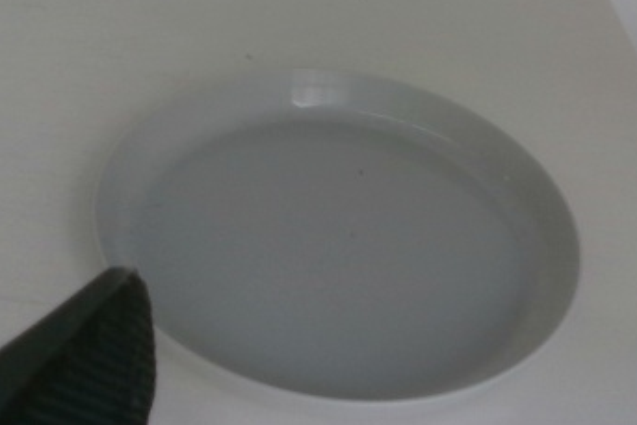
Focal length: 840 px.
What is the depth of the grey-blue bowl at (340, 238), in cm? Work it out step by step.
Physical size ≈ 18.7 cm
Opposite edges: (98, 195), (578, 274)
Apparent size = √((578 - 98)² + (274 - 195)²) = 486 px
Distance = focal length × physical size / apparent size = 840 × 18.7 / 486 = 32.3 cm
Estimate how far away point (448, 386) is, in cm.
28.1
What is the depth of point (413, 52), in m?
0.473
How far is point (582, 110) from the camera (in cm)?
45.1
